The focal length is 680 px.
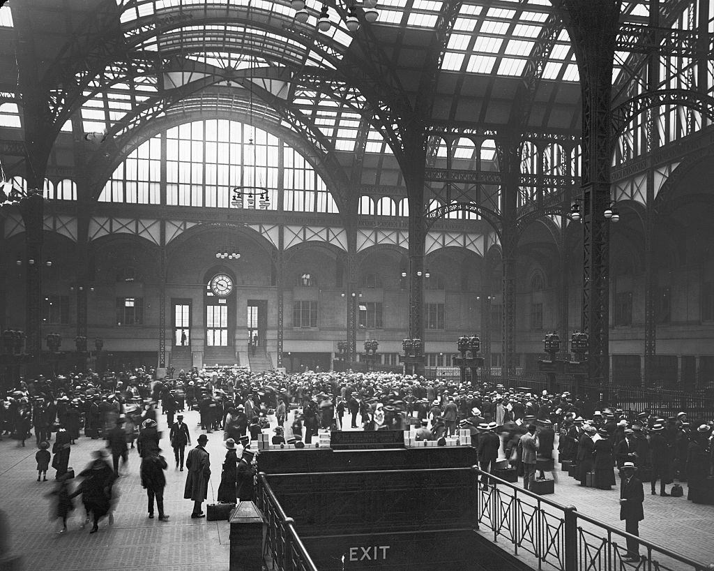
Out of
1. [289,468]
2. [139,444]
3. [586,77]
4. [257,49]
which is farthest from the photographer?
[257,49]

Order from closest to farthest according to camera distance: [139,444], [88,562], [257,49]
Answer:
[88,562]
[139,444]
[257,49]

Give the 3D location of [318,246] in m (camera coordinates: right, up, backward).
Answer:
(-3.02, 3.07, -53.12)

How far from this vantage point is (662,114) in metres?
33.2

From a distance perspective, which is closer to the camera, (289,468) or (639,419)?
(289,468)

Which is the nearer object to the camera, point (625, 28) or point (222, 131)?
point (625, 28)

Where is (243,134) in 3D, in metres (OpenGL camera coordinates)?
(-8.65, 11.53, -52.00)

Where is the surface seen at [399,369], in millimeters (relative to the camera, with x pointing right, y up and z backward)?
(2668, -5314, -43062)

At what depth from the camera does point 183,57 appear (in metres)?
42.6

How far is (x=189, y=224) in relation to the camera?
50844 mm

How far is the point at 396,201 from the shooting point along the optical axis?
2135 inches

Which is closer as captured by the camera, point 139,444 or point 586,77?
point 139,444

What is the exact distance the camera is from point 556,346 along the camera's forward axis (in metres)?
25.6

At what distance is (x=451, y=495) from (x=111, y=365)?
41.5 m

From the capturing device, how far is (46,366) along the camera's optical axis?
1506 inches

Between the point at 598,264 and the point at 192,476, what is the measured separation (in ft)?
49.4

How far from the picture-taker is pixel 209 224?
50.8 meters

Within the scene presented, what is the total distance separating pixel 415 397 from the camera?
1098 inches

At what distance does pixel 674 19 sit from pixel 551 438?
24.7 metres

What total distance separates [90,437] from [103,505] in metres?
12.8

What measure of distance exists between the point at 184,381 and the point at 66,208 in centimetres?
1987

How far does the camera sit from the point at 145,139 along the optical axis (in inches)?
1961

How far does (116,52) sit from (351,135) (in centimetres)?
2108
